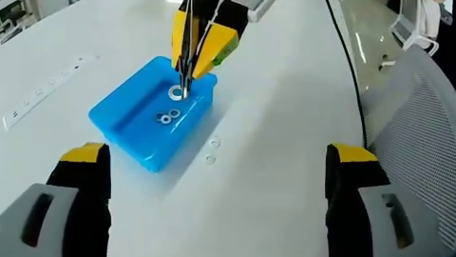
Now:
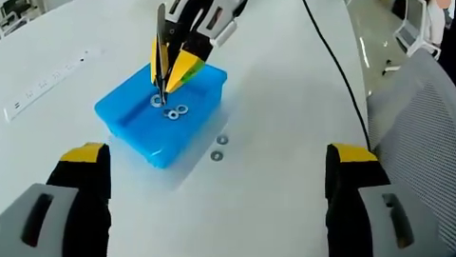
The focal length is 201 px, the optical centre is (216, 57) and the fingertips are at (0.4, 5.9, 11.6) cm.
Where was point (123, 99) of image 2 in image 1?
[117, 105]
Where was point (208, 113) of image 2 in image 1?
[200, 117]
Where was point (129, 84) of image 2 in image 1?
[123, 89]
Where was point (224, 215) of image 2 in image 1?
[219, 217]
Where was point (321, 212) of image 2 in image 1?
[316, 213]
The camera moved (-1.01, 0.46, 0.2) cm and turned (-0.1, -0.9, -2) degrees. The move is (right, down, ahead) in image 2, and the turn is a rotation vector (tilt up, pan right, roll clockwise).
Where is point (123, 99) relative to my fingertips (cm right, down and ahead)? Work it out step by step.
In image 1: (117, 105)
Lens distortion: too large to triangulate
Depth by eye ≈ 27.3 cm
Right of the camera ≈ -13.8 cm
Down from the camera ≈ 6.3 cm
From the fingertips = (right, down, depth) − fingertips = (-13.8, 6.3, 27.3) − (0.4, 5.9, 11.6) = (-14.2, 0.4, 15.7) cm
Between the fingers? no
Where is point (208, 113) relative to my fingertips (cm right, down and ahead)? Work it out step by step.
In image 1: (200, 117)
Lens distortion: small
Without the rotation = (200, 117) rotated by (0.1, 0.9, 2) degrees = (201, 116)
Parallax in x = 201 − 208 = -7 px, too small to triangulate
Depth by eye ≈ 28.8 cm
Right of the camera ≈ -1.2 cm
Down from the camera ≈ 8.3 cm
From the fingertips = (right, down, depth) − fingertips = (-1.2, 8.3, 28.8) − (0.4, 5.9, 11.6) = (-1.6, 2.4, 17.2) cm
Between the fingers? no
